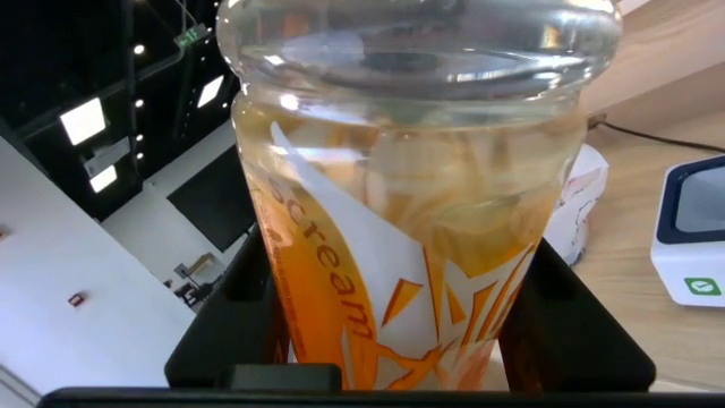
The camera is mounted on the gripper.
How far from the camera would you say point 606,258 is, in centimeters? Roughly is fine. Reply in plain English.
The estimated depth of point 606,258 from the camera is 40 cm.

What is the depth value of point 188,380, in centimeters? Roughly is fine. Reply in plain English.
The range from the camera to point 188,380 is 6 cm.

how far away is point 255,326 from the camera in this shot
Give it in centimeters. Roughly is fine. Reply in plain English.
Point 255,326 sits 7 cm from the camera.

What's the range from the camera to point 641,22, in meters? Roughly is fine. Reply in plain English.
From the lens, point 641,22 is about 0.54 m away.

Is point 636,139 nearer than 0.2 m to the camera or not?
No.

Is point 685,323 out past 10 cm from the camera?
Yes.

